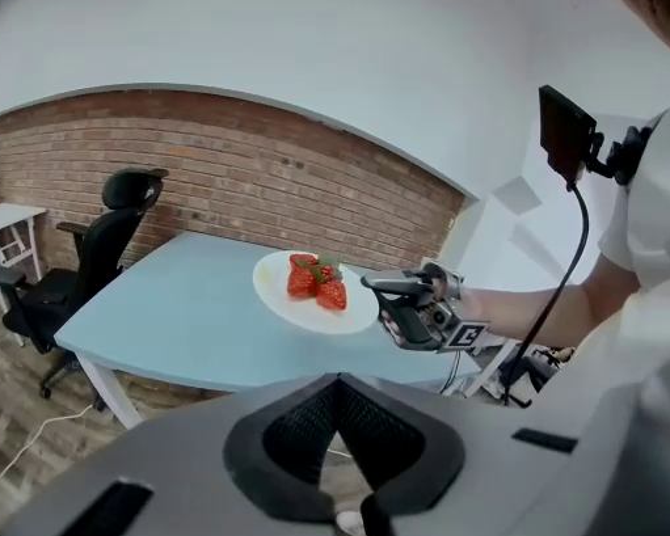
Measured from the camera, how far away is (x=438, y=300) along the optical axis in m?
0.259

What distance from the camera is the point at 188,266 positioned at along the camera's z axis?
59.7cm

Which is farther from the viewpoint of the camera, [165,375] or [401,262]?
[401,262]

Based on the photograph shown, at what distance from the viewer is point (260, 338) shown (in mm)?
435

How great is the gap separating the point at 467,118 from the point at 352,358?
4.237ft

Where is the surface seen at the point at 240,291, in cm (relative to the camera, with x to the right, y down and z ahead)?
(-29.3, 7.1, 57.8)

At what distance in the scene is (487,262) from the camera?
1168 mm

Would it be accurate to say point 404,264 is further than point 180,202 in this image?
Yes

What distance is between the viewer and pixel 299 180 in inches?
36.40

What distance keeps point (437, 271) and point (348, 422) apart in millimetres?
252

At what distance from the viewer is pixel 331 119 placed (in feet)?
2.451

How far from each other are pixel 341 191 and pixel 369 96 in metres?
0.470

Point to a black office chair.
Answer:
(114,231)

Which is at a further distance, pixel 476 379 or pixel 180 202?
pixel 476 379

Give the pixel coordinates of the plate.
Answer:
[316, 320]

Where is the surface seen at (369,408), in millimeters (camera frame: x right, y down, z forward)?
(15, 61, 74)

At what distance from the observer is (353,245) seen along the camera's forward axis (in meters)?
1.131

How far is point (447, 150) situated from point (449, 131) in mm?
98

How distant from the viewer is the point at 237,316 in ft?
1.560
